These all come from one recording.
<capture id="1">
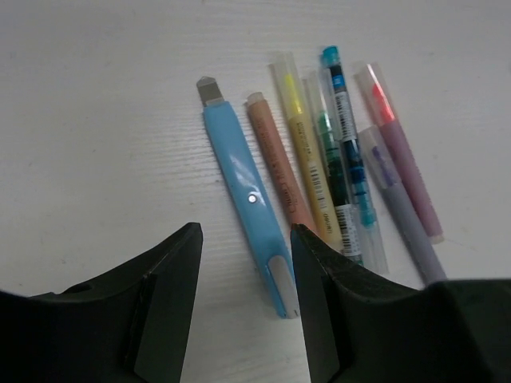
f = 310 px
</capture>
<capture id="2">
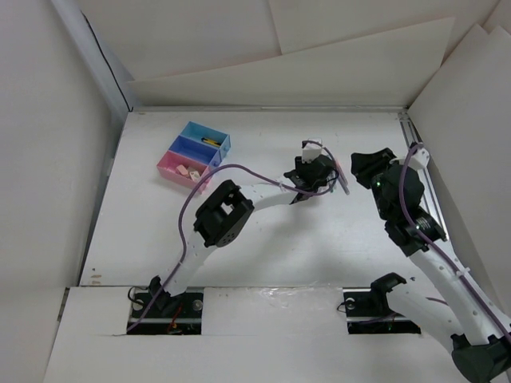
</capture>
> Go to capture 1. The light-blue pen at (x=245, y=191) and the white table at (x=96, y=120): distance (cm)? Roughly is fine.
9
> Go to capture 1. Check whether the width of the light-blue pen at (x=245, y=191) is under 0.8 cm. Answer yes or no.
no
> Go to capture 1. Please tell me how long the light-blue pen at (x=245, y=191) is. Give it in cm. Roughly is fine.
14
